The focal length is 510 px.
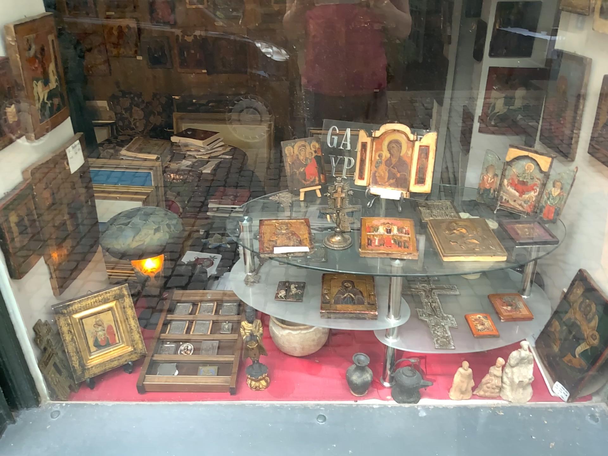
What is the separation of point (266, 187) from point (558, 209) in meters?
0.83

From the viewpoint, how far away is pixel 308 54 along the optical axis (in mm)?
893

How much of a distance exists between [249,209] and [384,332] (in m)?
0.49

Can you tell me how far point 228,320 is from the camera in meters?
1.58

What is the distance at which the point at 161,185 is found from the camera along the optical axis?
40.7 inches

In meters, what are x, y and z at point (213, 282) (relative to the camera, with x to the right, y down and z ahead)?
(-0.24, 0.15, 1.44)

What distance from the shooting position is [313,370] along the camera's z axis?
1.42 m

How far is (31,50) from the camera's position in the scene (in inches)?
47.4

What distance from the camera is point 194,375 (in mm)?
1396

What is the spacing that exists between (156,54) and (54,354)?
2.79ft

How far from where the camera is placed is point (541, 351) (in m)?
1.41

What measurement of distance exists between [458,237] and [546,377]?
19.1 inches

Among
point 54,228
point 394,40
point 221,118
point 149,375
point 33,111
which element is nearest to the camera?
point 394,40

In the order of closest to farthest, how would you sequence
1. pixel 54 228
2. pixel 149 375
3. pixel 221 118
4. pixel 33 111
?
pixel 221 118, pixel 33 111, pixel 54 228, pixel 149 375

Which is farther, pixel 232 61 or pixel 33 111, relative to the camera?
pixel 33 111

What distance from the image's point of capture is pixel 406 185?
1.06 metres

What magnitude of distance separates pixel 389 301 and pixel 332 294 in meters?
0.16

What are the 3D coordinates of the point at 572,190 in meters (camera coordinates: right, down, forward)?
(0.75, -0.11, 1.39)

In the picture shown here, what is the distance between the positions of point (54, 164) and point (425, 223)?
3.04 feet

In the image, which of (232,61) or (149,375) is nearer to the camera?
(232,61)

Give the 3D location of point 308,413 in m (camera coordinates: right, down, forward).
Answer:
(0.02, 0.46, 1.26)

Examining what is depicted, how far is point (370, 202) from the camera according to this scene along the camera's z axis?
139 cm

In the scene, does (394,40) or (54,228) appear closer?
(394,40)
